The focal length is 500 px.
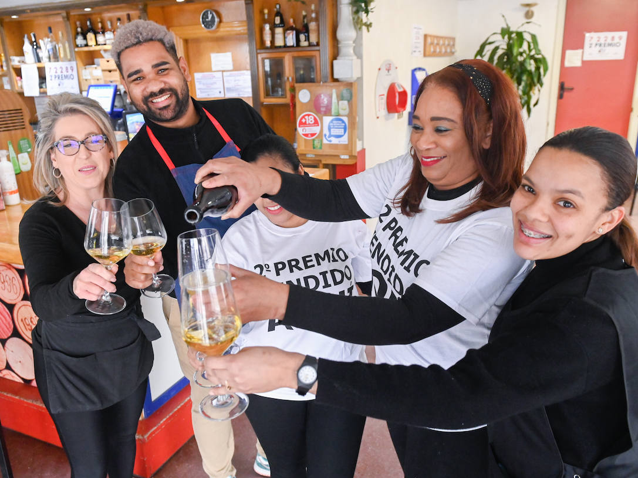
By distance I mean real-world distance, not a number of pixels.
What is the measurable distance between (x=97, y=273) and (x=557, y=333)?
1.08 metres

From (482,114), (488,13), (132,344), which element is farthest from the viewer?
(488,13)

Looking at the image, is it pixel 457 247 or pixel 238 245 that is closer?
pixel 457 247

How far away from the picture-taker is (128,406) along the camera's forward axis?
5.64 ft

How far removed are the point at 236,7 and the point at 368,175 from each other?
406cm

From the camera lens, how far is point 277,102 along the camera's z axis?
4765 millimetres

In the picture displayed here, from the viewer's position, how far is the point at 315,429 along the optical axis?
1.49 meters

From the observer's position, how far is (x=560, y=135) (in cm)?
100

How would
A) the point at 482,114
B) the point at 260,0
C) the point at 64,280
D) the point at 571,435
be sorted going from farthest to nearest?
the point at 260,0, the point at 64,280, the point at 482,114, the point at 571,435

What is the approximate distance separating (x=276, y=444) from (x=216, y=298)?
0.83 meters

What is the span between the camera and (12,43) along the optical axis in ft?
19.6

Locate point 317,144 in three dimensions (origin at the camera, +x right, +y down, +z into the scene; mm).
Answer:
(-15, -787, 4143)

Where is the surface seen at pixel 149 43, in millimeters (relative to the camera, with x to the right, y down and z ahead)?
(-589, -681, 1714)

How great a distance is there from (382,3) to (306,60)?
2.83 ft

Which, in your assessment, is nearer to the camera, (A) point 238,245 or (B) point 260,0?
(A) point 238,245

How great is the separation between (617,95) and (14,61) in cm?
776

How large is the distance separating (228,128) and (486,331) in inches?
48.6

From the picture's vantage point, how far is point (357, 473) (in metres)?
2.30

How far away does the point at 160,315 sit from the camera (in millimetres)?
2220

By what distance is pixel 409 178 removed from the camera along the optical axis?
1.36 metres

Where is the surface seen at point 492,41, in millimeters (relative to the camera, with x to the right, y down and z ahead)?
(2266, -2583, 6551)

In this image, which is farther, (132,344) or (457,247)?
(132,344)

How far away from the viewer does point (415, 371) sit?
88 centimetres
